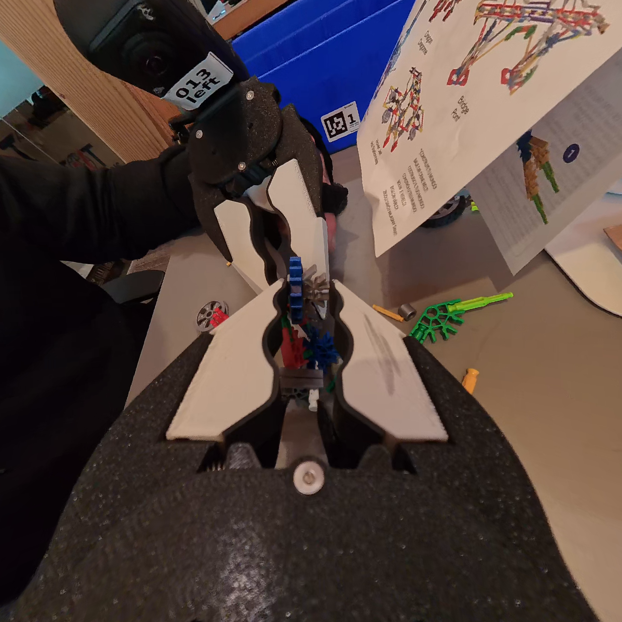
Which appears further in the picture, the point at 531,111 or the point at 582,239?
the point at 582,239

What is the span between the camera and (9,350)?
0.248 meters

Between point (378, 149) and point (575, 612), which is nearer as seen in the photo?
point (575, 612)

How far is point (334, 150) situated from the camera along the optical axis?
32.5 cm

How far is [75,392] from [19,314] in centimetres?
9.5

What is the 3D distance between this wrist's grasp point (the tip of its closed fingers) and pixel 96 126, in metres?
0.813

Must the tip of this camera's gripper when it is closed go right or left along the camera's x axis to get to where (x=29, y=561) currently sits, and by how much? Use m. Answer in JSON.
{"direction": "left", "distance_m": 0.267}

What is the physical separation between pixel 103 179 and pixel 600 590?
0.527 metres

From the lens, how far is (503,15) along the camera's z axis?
8.8 cm

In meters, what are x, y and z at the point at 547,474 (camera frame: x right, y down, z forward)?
(0.114, 0.079, 0.125)

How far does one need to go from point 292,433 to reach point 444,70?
211mm

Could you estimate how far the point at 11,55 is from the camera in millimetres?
1576

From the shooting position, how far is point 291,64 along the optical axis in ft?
0.804

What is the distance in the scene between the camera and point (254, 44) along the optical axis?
381 mm

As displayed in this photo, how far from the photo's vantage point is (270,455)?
0.179 meters

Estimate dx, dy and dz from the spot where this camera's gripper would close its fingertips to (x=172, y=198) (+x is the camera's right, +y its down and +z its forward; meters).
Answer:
(-0.170, -0.123, 0.167)

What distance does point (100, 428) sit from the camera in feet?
0.924

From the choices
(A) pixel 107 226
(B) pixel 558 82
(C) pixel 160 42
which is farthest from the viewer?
(A) pixel 107 226

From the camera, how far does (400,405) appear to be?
0.070 meters

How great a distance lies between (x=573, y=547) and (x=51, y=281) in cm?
47.5

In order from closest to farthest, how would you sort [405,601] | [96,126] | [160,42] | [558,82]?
[405,601], [558,82], [160,42], [96,126]

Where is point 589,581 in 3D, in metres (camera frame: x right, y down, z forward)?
(0.114, 0.110, 0.106)

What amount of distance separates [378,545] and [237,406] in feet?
0.140

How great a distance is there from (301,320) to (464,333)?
108 millimetres

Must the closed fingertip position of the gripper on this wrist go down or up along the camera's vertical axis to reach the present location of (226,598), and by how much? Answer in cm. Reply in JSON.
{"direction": "down", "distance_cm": 5.7}

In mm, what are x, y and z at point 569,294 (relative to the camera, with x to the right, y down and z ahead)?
(157, -10, 158)

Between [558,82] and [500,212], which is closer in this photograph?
[558,82]
